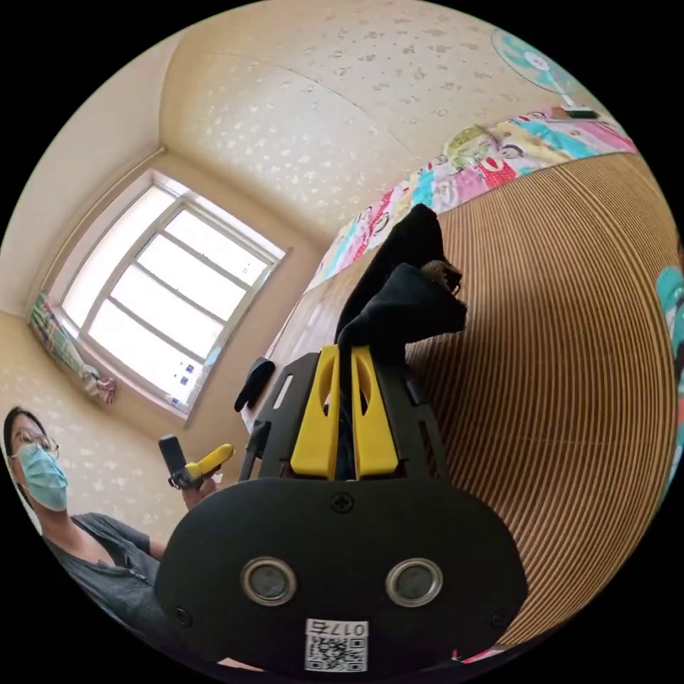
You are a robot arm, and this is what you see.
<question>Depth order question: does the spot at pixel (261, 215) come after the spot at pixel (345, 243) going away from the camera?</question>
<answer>yes</answer>
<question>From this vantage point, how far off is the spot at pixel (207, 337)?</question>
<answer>143cm</answer>
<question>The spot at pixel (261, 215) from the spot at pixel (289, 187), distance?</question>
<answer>42cm</answer>
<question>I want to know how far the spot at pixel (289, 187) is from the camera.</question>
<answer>126cm</answer>
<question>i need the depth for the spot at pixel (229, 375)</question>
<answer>141cm</answer>
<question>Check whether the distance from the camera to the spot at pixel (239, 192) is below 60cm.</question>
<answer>no</answer>
